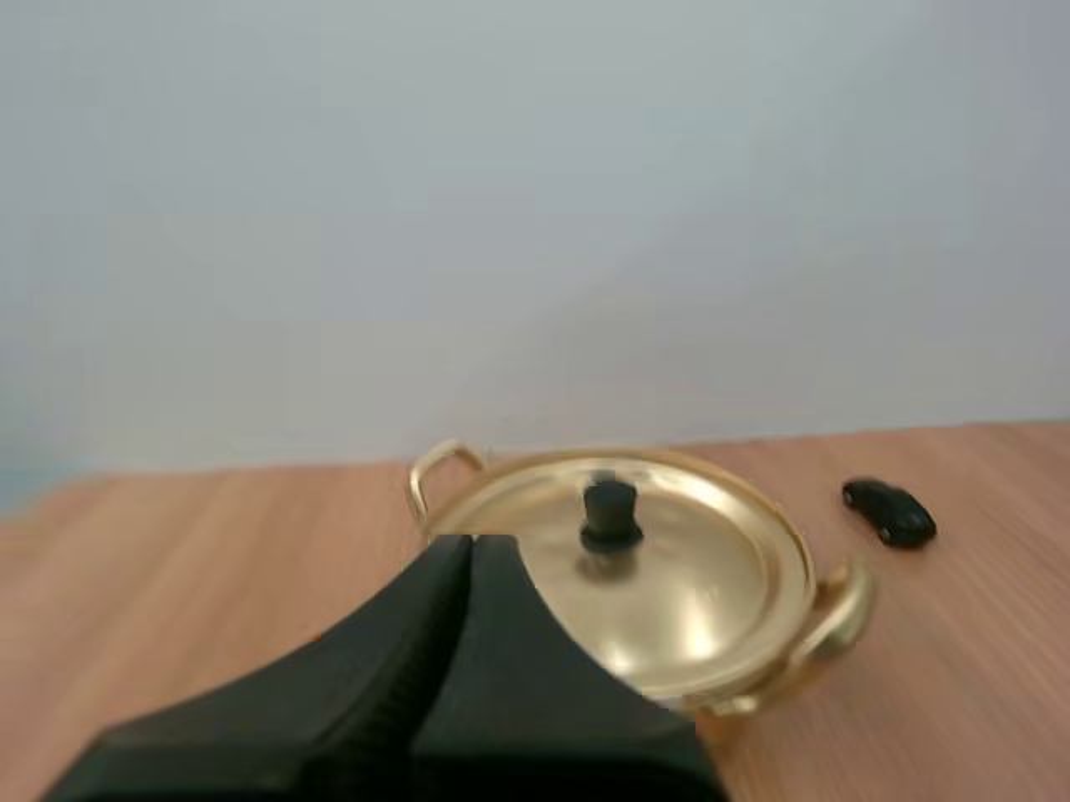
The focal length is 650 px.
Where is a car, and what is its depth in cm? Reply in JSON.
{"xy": [890, 510], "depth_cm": 39.7}
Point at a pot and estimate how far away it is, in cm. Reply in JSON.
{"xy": [669, 577], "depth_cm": 26.5}
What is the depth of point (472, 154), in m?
0.424
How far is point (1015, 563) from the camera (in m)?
0.374
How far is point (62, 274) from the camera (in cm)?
43.9
